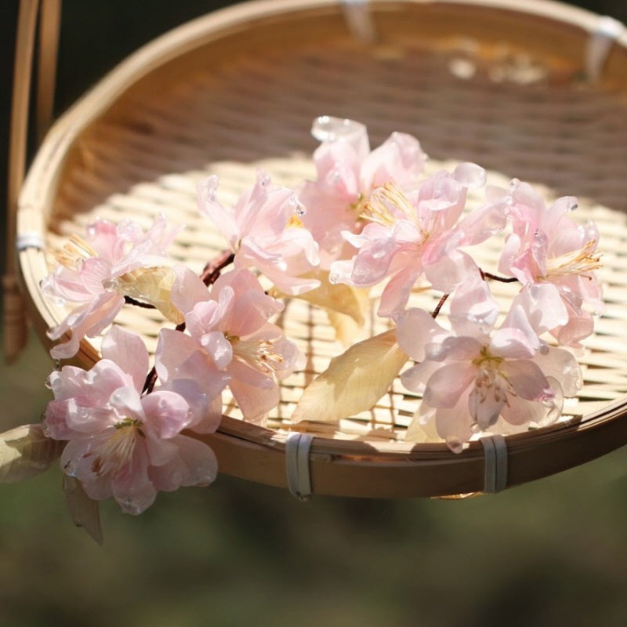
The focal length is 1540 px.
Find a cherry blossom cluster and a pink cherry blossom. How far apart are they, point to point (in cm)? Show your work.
Cherry blossom cluster: at (317, 262), depth ≈ 41.7 cm
Pink cherry blossom: at (483, 371), depth ≈ 38.2 cm
Offset across the image ≈ 5.0 cm
Depth offset = 41.7 − 38.2 = 3.5 cm
Straight-line distance = √(offset across the image² + depth offset²) = √(5.0² + 3.5²) = 6.1 cm
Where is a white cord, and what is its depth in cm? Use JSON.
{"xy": [299, 465], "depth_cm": 40.0}
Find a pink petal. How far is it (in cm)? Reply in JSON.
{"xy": [127, 353], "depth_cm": 39.4}
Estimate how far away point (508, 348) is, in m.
0.38
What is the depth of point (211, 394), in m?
0.39
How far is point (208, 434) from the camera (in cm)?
40.4
